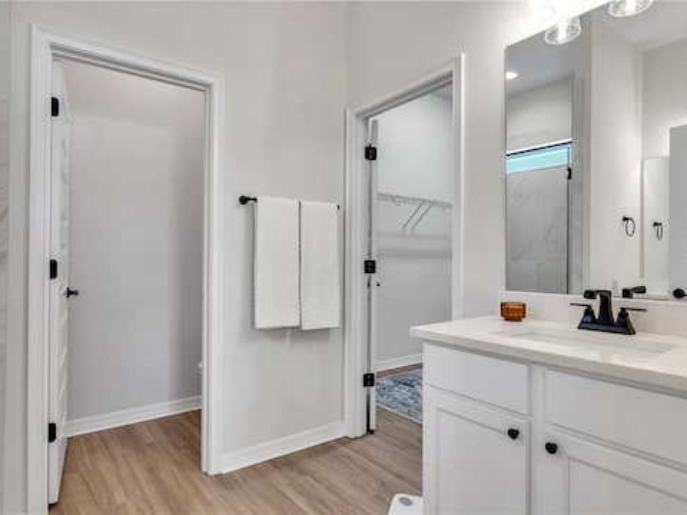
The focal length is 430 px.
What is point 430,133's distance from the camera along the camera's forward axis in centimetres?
441

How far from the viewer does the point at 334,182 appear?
2644 millimetres

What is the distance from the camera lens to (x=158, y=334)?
2.94 m

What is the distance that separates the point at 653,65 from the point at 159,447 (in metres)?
2.92

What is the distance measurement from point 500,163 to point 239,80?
1.40 m

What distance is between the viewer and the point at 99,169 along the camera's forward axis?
106 inches

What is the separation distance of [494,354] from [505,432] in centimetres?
23

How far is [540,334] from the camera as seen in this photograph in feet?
5.14

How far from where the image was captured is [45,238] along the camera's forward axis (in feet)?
5.74

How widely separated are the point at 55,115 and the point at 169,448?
1.85 meters

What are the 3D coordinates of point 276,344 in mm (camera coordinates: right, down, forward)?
(-379, 490, 2423)

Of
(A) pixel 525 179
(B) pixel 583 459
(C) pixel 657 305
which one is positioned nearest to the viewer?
(B) pixel 583 459

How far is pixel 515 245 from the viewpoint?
187cm

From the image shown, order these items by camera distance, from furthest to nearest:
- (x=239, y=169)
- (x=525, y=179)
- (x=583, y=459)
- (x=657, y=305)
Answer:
(x=239, y=169) > (x=525, y=179) > (x=657, y=305) > (x=583, y=459)

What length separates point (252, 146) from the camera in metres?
2.31

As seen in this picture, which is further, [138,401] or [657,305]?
[138,401]

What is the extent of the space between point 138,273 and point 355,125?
174 cm

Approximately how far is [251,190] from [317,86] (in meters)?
0.80

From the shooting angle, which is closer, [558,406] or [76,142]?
[558,406]

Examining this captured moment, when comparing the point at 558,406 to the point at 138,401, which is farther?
the point at 138,401

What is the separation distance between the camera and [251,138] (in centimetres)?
230

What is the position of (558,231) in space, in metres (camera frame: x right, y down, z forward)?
(0.86, -0.11, 1.77)

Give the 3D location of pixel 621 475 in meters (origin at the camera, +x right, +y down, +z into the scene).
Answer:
(0.65, 0.51, 1.04)
